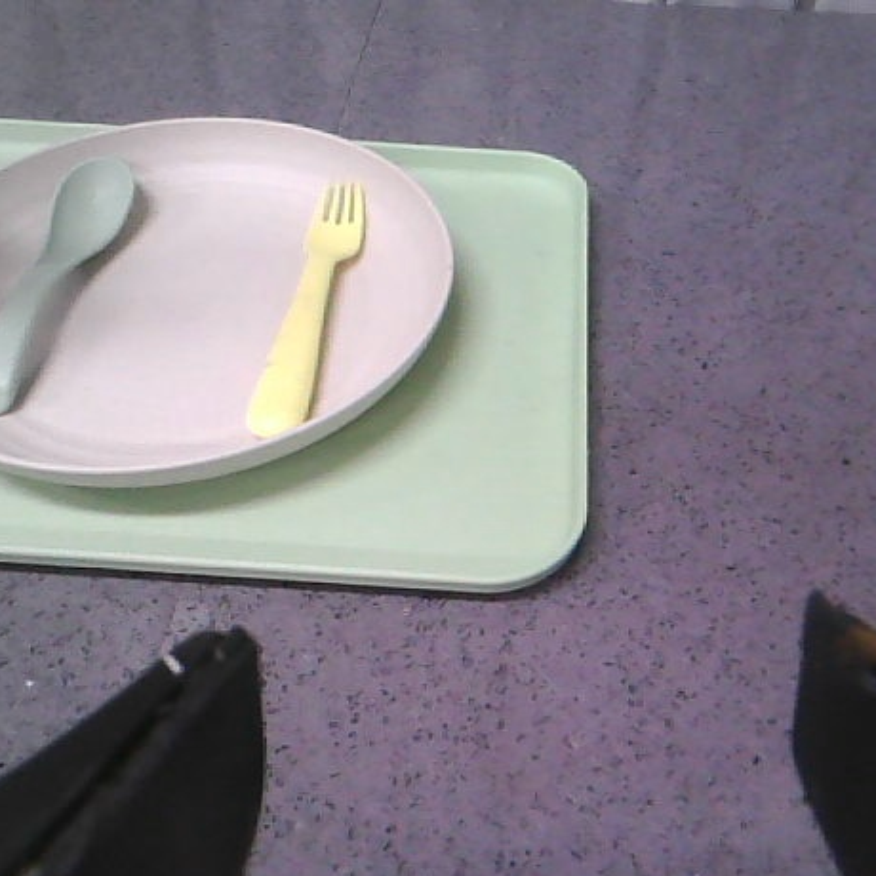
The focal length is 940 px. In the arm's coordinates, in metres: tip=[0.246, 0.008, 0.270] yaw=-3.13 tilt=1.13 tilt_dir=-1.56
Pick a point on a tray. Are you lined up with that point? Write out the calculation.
Tray: at (454, 490)
Going straight down, the gripper lands: below the picture
Error right in the picture ≈ -0.023 m
Error up in the picture ≈ 0.163 m
Picture right, in the arm's axes = (cos(yaw), sin(yaw)) = (cos(-3.13), sin(-3.13)) = (-1.000, -0.012)
Picture up, in the arm's axes = (-sin(yaw), cos(yaw)) = (0.012, -1.000)
Move = error right · picture right + error up · picture up = -0.023 · (-1.000, -0.012) + 0.163 · (0.012, -1.000) = (0.025, -0.163) m
Goal = tip + move = (0.246, 0.008) + (0.025, -0.163) = (0.271, -0.155) m
Length of the move = √(0.025² + (-0.163)²) = 0.165 m
Lined up (within 0.02 m)? 0.165 ≥ 0.02, so no
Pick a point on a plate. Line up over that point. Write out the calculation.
Plate: at (136, 400)
Going straight down, the gripper lands: below the picture
Error right in the picture ≈ -0.148 m
Error up in the picture ≈ 0.207 m
Picture right, in the arm's axes = (cos(yaw), sin(yaw)) = (cos(-3.13), sin(-3.13)) = (-1.000, -0.012)
Picture up, in the arm's axes = (-sin(yaw), cos(yaw)) = (0.012, -1.000)
Move = error right · picture right + error up · picture up = -0.148 · (-1.000, -0.012) + 0.207 · (0.012, -1.000) = (0.150, -0.205) m
Goal = tip + move = (0.246, 0.008) + (0.150, -0.205) = (0.396, -0.197) m
Length of the move = √(0.150² + (-0.205)²) = 0.254 m
Lined up before the move (within 0.02 m)? 0.254 ≥ 0.02, so no
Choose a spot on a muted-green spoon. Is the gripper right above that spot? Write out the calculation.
Muted-green spoon: at (94, 200)
Going straight down, the gripper lands: below the picture
Error right in the picture ≈ -0.196 m
Error up in the picture ≈ 0.331 m
Picture right, in the arm's axes = (cos(yaw), sin(yaw)) = (cos(-3.13), sin(-3.13)) = (-1.000, -0.012)
Picture up, in the arm's axes = (-sin(yaw), cos(yaw)) = (0.012, -1.000)
Move = error right · picture right + error up · picture up = -0.196 · (-1.000, -0.012) + 0.331 · (0.012, -1.000) = (0.200, -0.329) m
Goal = tip + move = (0.246, 0.008) + (0.200, -0.329) = (0.446, -0.321) m
Length of the move = √(0.200² + (-0.329)²) = 0.385 m
Lined up (within 0.02 m)? 0.385 ≥ 0.02, so no
